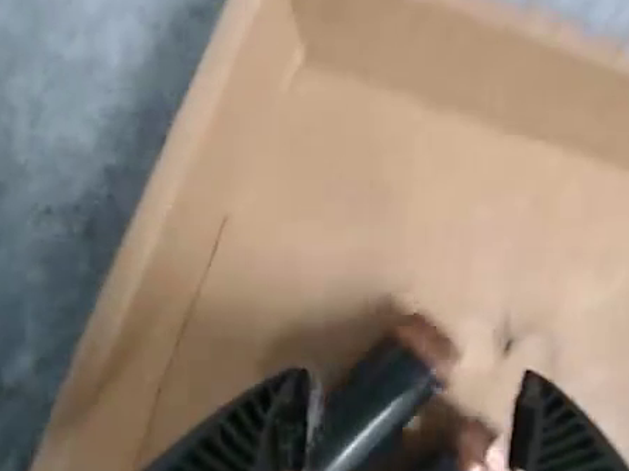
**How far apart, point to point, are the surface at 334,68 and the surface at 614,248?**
8.7 cm

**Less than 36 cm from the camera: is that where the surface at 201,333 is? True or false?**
true

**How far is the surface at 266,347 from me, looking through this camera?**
15.4 cm

